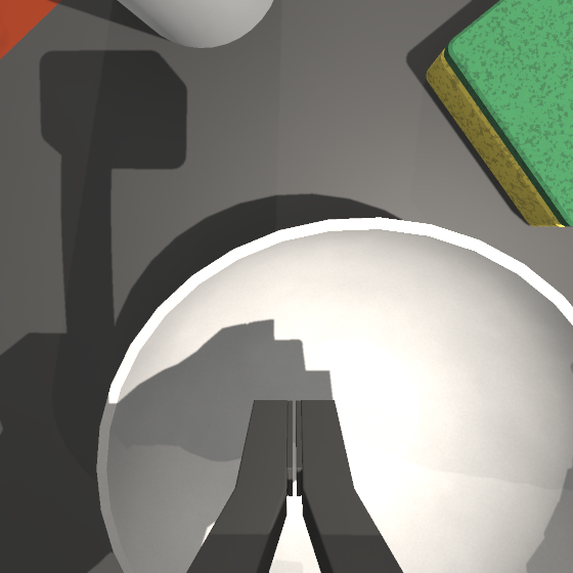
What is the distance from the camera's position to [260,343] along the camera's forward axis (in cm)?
16.5

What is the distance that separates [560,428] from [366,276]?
0.08 meters

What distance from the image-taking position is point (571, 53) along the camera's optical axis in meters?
0.13

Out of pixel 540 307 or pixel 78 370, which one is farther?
pixel 78 370

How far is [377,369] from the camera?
16.8 centimetres

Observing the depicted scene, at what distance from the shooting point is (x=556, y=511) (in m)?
0.14

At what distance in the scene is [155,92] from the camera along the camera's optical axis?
16.0 cm

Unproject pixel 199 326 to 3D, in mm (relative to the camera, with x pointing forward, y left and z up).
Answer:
(143, 30, -14)

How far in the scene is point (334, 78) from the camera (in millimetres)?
157

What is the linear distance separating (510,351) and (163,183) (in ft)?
0.46

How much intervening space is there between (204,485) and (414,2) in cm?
19.4

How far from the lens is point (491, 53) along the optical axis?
0.13 m

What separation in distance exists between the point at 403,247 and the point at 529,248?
6.7 centimetres

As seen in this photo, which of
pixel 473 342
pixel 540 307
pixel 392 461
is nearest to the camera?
pixel 540 307

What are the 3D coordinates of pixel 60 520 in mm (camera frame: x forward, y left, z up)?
(188, 100, -104)

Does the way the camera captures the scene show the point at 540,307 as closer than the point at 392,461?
Yes

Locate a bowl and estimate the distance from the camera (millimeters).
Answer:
(401, 377), 168 millimeters

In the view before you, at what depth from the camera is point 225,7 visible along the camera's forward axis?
0.415 ft
